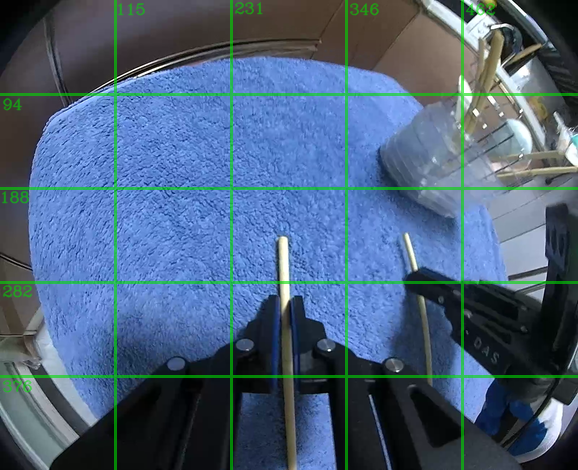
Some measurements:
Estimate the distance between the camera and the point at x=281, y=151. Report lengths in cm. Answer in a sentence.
Seen from the camera, the point at x=281, y=151 lies at a depth of 16.0 cm.
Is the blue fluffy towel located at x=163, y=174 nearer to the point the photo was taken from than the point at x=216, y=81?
Yep
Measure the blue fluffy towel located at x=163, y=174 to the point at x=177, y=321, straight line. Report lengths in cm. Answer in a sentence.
The blue fluffy towel located at x=163, y=174 and the point at x=177, y=321 sit about 9.1 cm from each other.
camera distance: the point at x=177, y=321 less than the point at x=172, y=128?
Yep
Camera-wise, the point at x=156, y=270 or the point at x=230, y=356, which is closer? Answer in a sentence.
Comparing the point at x=156, y=270 and the point at x=230, y=356, the smaller distance from the camera belongs to the point at x=230, y=356.
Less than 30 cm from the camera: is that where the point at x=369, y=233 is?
Yep
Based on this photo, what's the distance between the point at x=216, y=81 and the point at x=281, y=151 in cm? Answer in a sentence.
The point at x=281, y=151 lies at a distance from the point at x=216, y=81 of about 10.4 cm.
